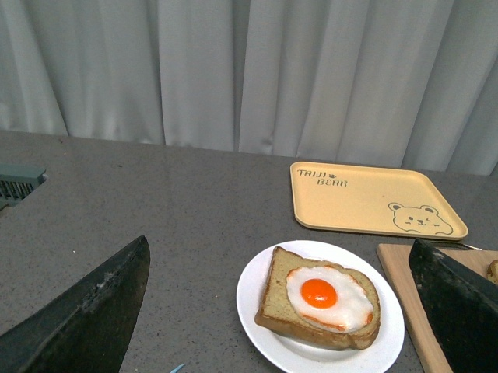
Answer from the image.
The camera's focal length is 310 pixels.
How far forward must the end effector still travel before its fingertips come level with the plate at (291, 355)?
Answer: Approx. 11.7 cm.
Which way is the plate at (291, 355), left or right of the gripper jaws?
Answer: Should be right.
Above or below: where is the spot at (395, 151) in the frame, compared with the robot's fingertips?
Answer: The spot at (395, 151) appears above the robot's fingertips in the frame.
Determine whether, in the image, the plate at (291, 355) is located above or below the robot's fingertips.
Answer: In the image, the plate at (291, 355) is below the robot's fingertips.
